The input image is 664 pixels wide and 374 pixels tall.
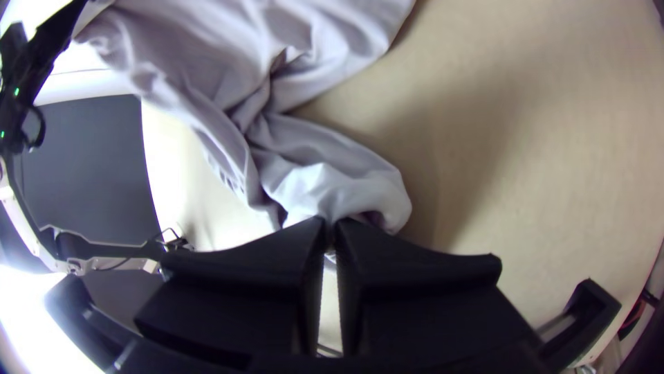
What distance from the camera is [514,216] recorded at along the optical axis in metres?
0.16

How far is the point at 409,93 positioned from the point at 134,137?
1.80 meters

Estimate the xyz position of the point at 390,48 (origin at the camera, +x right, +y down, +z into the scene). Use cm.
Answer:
(5.4, -10.0, 19.6)

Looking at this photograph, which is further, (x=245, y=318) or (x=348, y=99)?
(x=348, y=99)

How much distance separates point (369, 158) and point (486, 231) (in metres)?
0.13

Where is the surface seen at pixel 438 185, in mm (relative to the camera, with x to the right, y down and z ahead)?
(96, 24, 196)

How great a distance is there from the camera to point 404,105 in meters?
0.20

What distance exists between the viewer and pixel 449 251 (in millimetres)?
198

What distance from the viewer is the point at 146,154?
60.3 centimetres

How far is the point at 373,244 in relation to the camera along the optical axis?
0.207 ft

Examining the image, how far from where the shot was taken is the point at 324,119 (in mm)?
232

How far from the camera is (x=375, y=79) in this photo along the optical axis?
0.21m

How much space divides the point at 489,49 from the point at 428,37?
0.182 ft

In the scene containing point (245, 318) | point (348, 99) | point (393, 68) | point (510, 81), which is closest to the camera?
point (245, 318)

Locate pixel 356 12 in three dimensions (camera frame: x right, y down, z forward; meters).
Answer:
(0.021, -0.119, 0.168)

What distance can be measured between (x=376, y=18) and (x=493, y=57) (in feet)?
0.34

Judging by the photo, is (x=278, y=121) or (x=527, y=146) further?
(x=278, y=121)

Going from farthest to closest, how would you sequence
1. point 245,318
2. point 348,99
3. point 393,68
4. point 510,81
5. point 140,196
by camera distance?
point 140,196, point 348,99, point 393,68, point 510,81, point 245,318

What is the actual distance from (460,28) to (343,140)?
0.15 metres

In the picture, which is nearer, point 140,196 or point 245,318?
point 245,318

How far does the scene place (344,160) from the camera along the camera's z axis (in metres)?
0.21

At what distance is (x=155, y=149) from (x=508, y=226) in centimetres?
75.4

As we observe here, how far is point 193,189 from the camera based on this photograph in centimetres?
43.0
